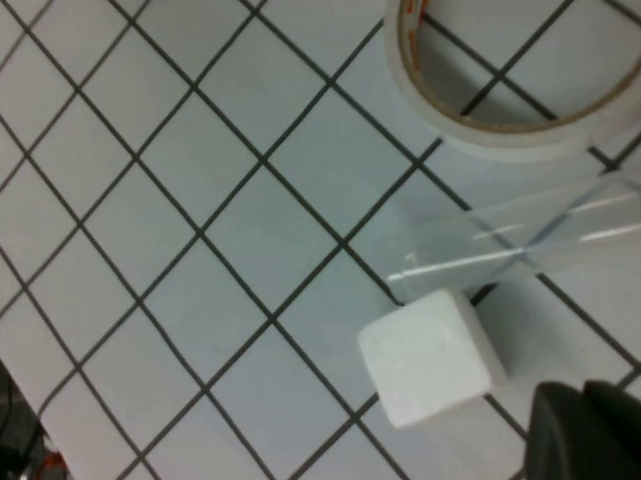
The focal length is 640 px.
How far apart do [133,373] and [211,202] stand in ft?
0.268

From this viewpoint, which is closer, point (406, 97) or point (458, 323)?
point (458, 323)

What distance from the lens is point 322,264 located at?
0.251 m

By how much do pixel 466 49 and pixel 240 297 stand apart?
13.0 centimetres

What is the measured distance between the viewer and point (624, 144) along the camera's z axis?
0.710 feet

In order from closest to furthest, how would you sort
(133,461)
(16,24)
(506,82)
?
(506,82) < (133,461) < (16,24)

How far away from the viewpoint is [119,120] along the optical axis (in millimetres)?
297

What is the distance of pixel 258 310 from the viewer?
25.9 cm

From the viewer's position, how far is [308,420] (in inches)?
9.62

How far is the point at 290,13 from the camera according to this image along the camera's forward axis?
0.271 m

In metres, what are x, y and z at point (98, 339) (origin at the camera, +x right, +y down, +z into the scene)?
(-0.099, 0.045, 0.287)

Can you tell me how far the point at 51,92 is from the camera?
1.032ft

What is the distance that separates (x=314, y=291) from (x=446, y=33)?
110mm

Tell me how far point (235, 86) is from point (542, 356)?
164mm

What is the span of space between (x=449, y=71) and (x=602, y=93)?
0.054 m

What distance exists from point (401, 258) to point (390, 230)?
0.037ft

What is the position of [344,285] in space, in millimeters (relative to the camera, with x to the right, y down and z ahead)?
(9, 17, 246)

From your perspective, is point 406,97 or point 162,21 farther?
point 162,21

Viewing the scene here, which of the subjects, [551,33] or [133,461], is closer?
[551,33]

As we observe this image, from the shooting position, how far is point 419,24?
0.250 metres

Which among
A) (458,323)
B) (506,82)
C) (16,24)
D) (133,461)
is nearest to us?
(458,323)

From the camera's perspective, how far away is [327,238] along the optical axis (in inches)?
9.91

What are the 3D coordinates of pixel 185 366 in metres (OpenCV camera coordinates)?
(-0.057, 0.053, 0.269)
